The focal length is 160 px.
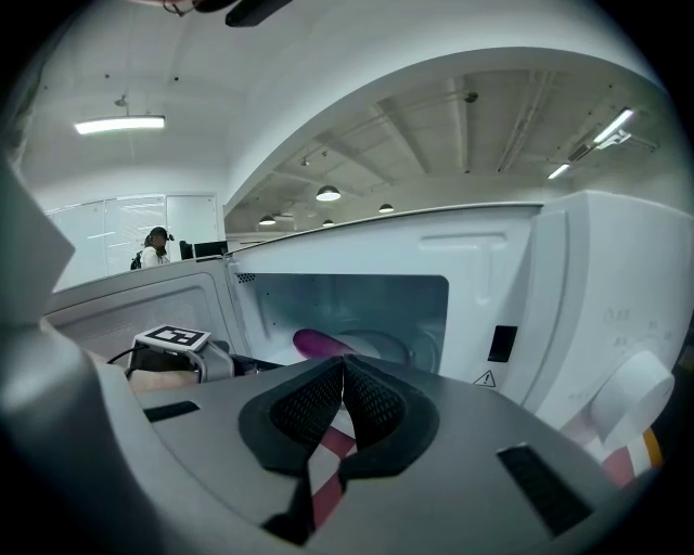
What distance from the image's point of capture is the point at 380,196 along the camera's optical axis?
5591 mm

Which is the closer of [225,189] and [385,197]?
[225,189]

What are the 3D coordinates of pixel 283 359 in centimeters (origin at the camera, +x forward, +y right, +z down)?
(26.9, -11.5, 15.8)

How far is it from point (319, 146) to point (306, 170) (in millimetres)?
1030

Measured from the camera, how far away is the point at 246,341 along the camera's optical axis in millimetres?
246

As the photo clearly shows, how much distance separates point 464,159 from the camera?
3398mm

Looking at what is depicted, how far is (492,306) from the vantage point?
0.207 feet

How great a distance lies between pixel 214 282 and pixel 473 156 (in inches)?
224.19

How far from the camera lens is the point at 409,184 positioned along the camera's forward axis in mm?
5056

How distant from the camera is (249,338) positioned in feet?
0.820

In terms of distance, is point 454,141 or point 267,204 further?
point 267,204

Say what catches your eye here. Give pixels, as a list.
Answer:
- white plate (382, 345)

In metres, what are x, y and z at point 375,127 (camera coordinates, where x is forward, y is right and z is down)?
(2.607, 0.591, -2.935)

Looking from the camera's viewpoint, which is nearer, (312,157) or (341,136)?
(341,136)

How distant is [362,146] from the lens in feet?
10.666

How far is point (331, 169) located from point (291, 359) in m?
4.783

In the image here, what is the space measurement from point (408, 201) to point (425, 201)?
0.592 meters

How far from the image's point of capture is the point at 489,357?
66 mm
